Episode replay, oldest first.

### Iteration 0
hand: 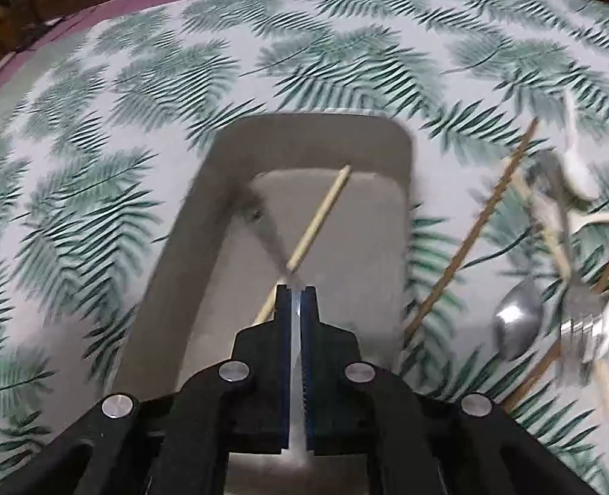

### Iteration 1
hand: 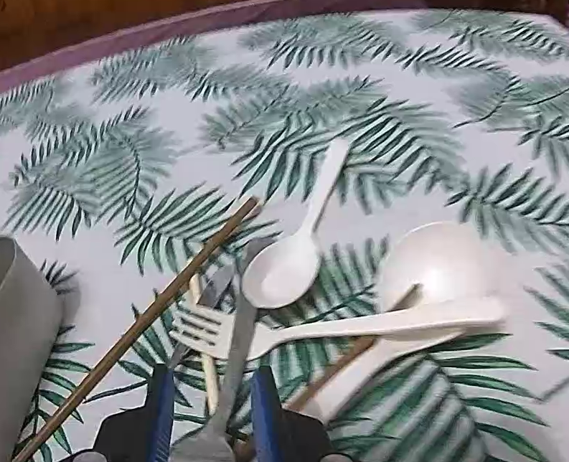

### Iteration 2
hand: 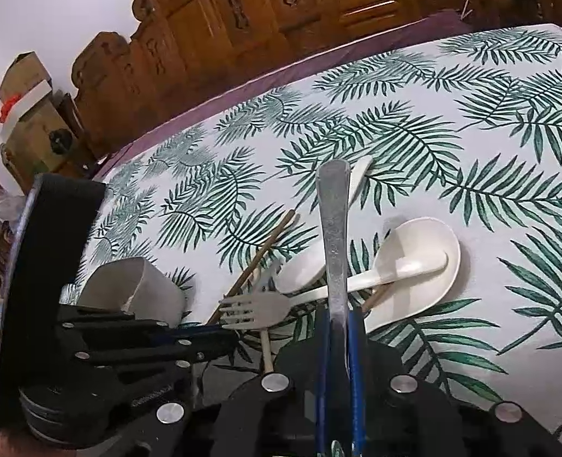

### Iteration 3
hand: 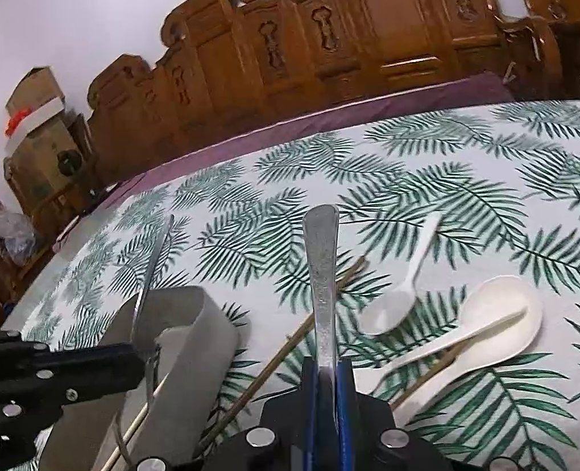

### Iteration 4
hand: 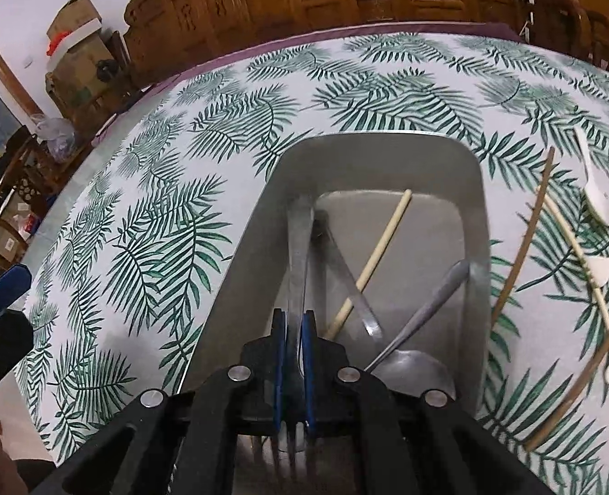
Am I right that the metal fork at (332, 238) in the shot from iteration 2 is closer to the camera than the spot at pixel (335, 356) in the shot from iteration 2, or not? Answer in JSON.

{"result": false}

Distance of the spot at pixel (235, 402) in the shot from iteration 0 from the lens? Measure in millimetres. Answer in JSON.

{"result_mm": 77}

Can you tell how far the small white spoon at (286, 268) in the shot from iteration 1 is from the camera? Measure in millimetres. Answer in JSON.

{"result_mm": 223}

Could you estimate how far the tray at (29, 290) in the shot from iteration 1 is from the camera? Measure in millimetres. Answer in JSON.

{"result_mm": 201}

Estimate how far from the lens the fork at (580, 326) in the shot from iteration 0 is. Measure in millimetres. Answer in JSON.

{"result_mm": 161}

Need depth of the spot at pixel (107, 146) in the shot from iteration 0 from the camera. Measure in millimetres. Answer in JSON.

{"result_mm": 338}

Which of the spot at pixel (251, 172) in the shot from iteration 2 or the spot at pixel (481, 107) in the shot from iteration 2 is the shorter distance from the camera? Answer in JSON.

{"result": "spot at pixel (481, 107) in the shot from iteration 2"}

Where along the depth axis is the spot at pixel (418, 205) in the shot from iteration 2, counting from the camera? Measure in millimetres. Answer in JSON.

{"result_mm": 233}

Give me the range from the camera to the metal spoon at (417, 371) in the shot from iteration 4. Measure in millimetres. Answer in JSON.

{"result_mm": 126}

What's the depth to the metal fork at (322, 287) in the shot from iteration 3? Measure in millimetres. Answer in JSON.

{"result_mm": 137}

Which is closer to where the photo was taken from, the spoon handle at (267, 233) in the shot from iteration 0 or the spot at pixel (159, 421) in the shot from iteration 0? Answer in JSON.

{"result": "spot at pixel (159, 421) in the shot from iteration 0"}

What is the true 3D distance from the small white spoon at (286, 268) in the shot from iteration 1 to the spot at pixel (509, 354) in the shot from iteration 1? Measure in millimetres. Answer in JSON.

{"result_mm": 118}

